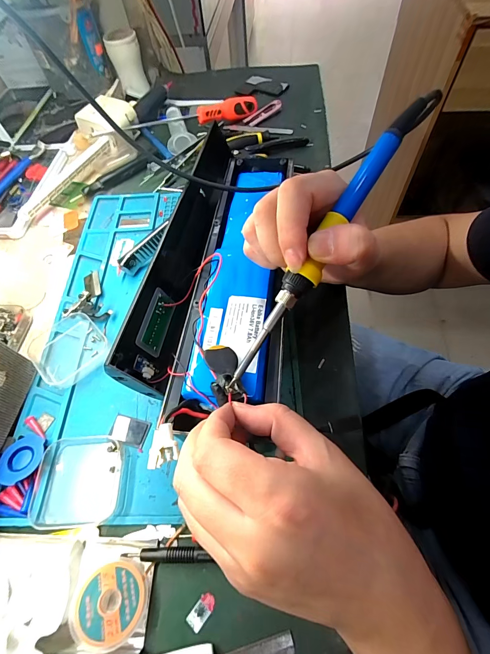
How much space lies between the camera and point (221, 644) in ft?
0.644

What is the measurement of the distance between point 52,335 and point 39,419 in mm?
84

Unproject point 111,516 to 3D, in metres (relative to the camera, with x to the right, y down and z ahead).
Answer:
(-0.100, 0.142, 0.234)

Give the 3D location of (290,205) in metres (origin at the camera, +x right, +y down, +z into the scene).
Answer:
(0.026, -0.069, 0.179)

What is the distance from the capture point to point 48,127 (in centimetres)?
50.1

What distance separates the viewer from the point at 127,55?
0.498m

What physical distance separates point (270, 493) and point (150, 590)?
0.153m

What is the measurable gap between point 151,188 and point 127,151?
0.296 feet

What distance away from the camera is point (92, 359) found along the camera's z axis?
11.61 inches

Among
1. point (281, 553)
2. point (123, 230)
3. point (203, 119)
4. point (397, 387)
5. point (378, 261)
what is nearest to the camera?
point (281, 553)

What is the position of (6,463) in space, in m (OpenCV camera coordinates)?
(-0.187, 0.107, 0.245)

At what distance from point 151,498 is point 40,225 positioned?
372 mm

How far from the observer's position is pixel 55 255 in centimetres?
38.5

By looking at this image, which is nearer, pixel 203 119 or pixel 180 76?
pixel 203 119

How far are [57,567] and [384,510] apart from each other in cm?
22.5

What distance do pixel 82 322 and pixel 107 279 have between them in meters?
0.060

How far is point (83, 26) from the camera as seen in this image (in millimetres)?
479

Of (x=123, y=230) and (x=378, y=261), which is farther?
(x=123, y=230)

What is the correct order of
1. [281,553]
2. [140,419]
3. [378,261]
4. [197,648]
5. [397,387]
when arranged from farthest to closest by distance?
[397,387] > [378,261] > [140,419] > [197,648] > [281,553]

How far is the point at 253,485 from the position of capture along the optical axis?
136 millimetres

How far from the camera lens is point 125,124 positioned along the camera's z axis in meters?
0.450

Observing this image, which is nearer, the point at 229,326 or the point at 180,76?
the point at 229,326

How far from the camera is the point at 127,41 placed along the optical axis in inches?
19.42
